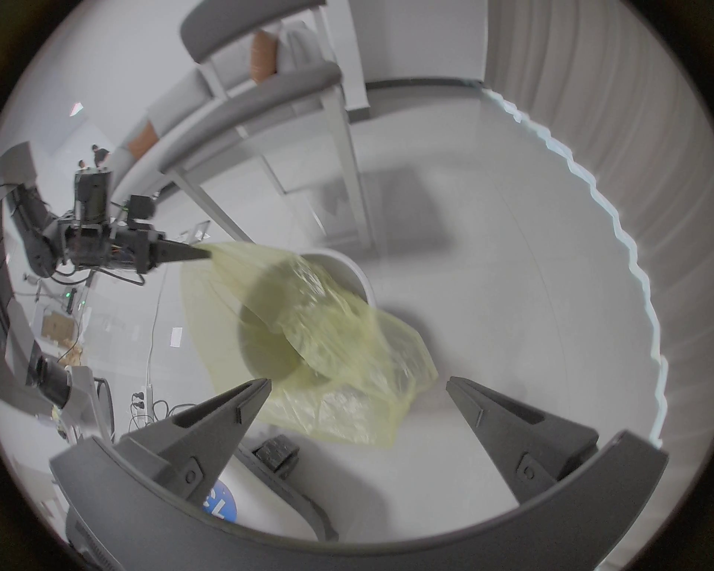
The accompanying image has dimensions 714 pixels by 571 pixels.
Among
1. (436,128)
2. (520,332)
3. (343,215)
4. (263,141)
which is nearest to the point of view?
(263,141)

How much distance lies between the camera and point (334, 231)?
24.77 inches

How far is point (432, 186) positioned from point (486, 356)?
0.589 m

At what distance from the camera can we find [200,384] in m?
0.500

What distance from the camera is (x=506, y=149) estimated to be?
2.227 ft

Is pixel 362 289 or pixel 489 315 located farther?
pixel 489 315

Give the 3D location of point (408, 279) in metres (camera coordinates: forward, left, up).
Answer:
(0.516, -0.139, 0.018)

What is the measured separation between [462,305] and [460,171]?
561 millimetres

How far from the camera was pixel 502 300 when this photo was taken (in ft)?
1.450

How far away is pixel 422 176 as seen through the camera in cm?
66.5

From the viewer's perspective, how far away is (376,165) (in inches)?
28.94

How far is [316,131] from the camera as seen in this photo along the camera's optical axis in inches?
10.24

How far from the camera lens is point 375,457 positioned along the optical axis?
1.173ft

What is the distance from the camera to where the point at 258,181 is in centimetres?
87.1

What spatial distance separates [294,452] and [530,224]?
97.1cm

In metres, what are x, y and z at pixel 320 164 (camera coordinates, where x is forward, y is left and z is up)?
(0.816, 0.173, 0.580)

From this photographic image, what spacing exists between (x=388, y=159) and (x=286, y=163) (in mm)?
541

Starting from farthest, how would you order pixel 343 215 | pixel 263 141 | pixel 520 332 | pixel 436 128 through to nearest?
pixel 436 128, pixel 343 215, pixel 520 332, pixel 263 141

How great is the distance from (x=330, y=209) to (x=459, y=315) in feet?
1.808

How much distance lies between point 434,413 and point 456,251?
1.420ft

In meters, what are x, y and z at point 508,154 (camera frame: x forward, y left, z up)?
(0.662, -0.733, 0.635)

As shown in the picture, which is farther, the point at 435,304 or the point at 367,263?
the point at 367,263

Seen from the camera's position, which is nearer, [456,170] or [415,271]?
[415,271]
